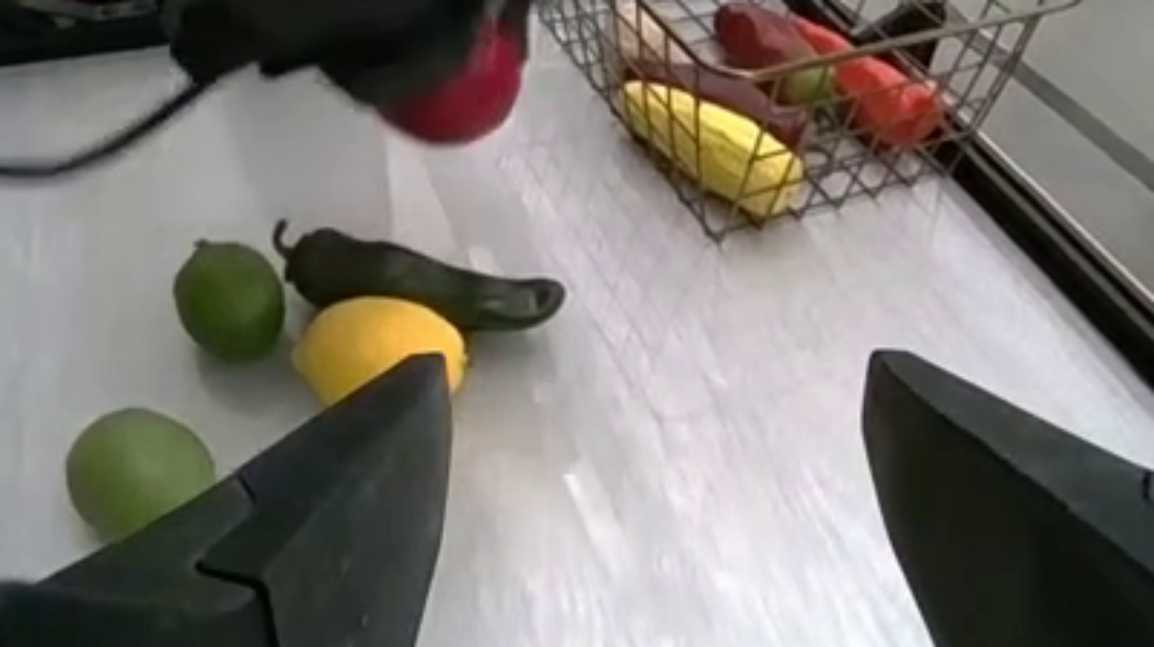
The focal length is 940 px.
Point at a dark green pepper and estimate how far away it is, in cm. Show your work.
Position in the image: (410, 280)
Endpoints: (282, 261), (544, 319)
Apparent span = sqrt((544 - 282)^2 + (319 - 261)^2) = 268 px
Physical span: about 12.3 cm
Distance from the camera = focal length * physical span / apparent span = 940 * 12.3 / 268 = 43.1 cm
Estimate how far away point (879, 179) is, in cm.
54.2
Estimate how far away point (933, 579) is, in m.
0.090
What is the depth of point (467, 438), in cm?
40.3
